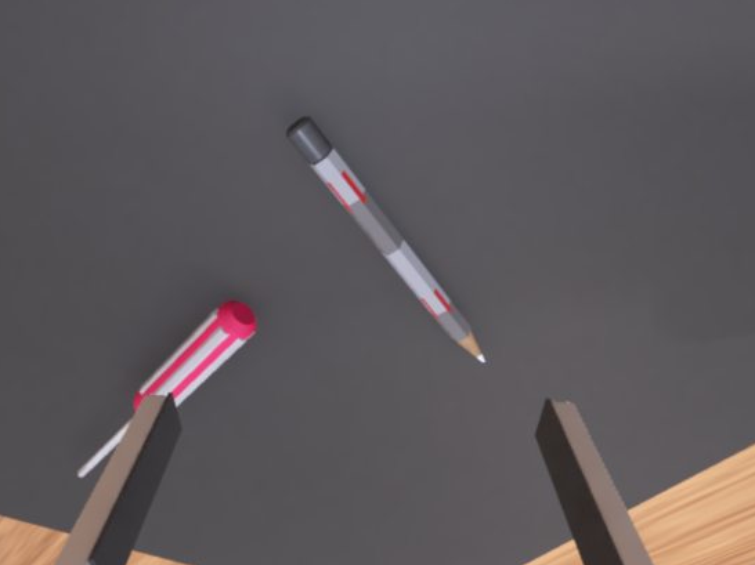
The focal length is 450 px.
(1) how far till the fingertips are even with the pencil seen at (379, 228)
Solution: ~6.9 cm.
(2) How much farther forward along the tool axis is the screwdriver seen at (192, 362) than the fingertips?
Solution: ~6.1 cm.
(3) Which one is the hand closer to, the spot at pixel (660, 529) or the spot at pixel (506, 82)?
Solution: The spot at pixel (506, 82).
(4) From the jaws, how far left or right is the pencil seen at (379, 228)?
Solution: 0.6 cm to the right.
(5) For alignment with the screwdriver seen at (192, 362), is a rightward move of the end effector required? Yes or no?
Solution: No.
